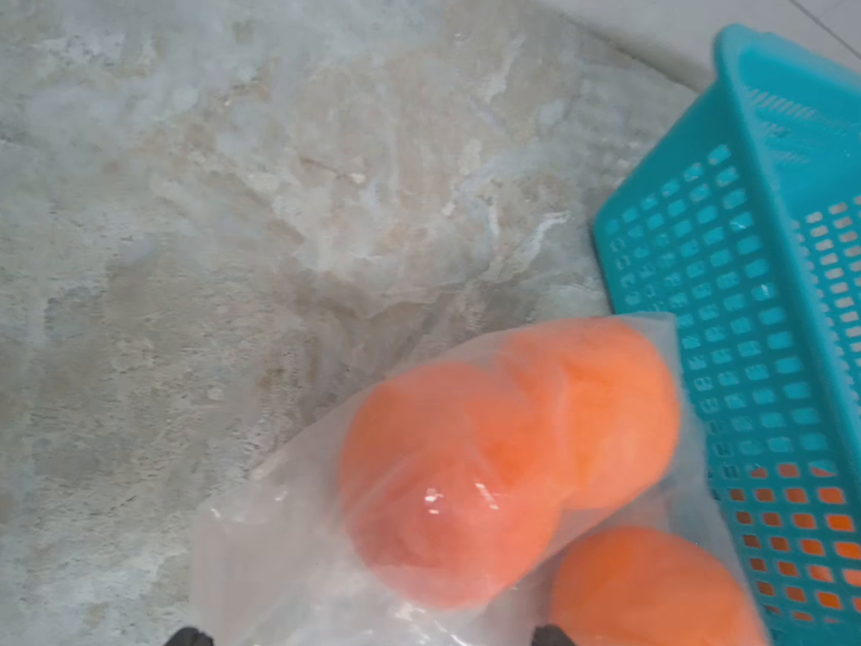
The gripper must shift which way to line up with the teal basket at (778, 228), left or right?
right
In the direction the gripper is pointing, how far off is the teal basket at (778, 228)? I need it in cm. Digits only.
14.7
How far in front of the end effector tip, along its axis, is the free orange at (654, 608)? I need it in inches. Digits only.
2.4
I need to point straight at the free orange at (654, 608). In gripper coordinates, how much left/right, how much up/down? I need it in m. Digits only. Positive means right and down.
[+0.101, +0.073]
